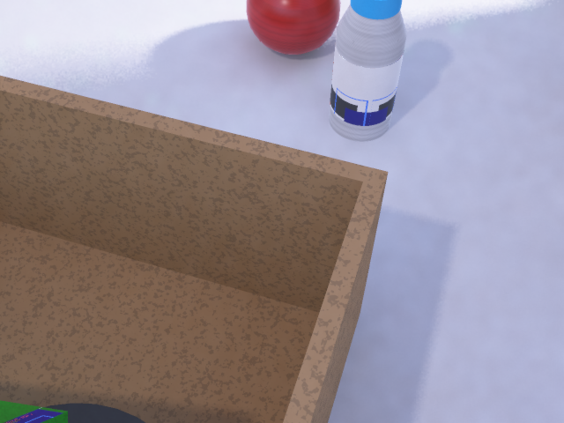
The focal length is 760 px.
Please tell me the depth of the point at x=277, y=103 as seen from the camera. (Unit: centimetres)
52.6 centimetres

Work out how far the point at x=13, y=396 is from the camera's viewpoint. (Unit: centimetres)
38.6 centimetres

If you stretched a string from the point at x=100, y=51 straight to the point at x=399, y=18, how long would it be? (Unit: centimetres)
23.1 centimetres

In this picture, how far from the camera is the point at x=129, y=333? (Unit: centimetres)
40.9 centimetres

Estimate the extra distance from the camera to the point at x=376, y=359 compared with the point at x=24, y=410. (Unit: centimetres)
16.4 centimetres

